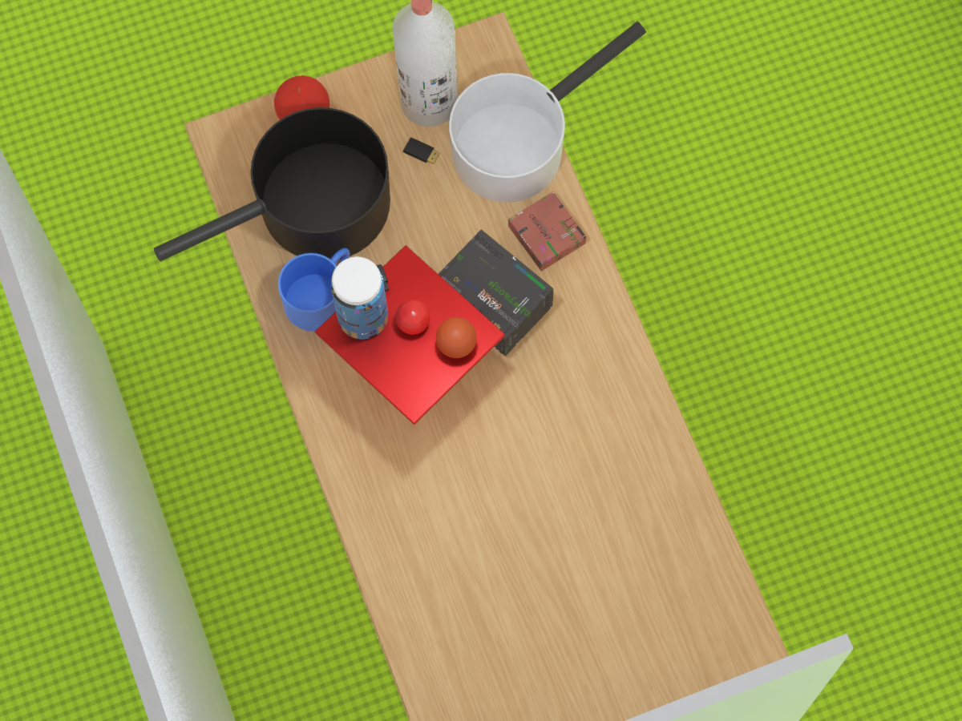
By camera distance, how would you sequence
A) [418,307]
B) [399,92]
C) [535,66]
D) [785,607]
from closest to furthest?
[418,307] < [399,92] < [785,607] < [535,66]

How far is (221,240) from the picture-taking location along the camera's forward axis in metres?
3.98

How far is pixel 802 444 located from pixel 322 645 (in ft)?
3.06

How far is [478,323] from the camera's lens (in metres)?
2.99

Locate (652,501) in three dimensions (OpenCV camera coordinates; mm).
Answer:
(245, 200, 3029)

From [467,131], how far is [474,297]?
0.30 metres

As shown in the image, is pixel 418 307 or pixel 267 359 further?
pixel 267 359

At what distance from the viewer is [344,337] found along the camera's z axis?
9.781 ft

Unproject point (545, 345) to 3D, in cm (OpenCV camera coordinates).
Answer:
(9.4, -2.2, 310.9)

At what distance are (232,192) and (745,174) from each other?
3.934ft

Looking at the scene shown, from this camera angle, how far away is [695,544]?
3.01 m

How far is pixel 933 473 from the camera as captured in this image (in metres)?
3.81

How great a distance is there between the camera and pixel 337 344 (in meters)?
2.98

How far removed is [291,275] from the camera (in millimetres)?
3114

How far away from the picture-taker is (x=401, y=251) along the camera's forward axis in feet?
9.92

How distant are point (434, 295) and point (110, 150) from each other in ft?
4.13

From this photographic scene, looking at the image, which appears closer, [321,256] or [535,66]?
[321,256]
